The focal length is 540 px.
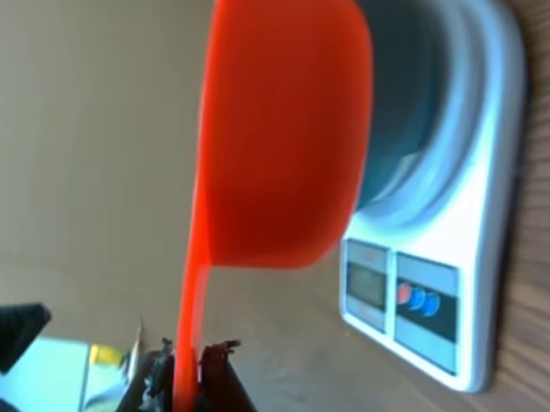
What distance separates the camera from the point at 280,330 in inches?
23.28

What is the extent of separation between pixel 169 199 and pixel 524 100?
887 millimetres

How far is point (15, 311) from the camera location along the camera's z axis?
392 millimetres

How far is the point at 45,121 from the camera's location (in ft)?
3.368

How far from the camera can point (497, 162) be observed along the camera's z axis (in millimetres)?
275

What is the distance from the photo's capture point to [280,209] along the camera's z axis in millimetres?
89

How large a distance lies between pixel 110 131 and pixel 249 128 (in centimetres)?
103.3

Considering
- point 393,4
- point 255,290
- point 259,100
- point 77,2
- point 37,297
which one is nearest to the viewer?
point 259,100

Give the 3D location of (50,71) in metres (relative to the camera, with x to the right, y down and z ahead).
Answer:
(-0.446, -0.267, 1.012)

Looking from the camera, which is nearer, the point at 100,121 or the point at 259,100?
the point at 259,100

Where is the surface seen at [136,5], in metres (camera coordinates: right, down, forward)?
(-0.273, -0.396, 1.022)

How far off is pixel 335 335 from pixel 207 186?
1.298ft

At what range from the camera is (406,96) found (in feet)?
0.889

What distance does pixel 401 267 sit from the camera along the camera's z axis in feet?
1.107

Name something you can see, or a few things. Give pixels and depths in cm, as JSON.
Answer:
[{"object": "cardboard box", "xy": [7, 139], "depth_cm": 101.7}, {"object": "scoop", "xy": [287, 123], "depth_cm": 8.7}]

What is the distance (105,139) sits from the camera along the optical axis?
1056mm

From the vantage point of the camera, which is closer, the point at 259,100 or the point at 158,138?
the point at 259,100

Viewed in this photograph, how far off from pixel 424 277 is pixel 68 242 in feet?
3.006
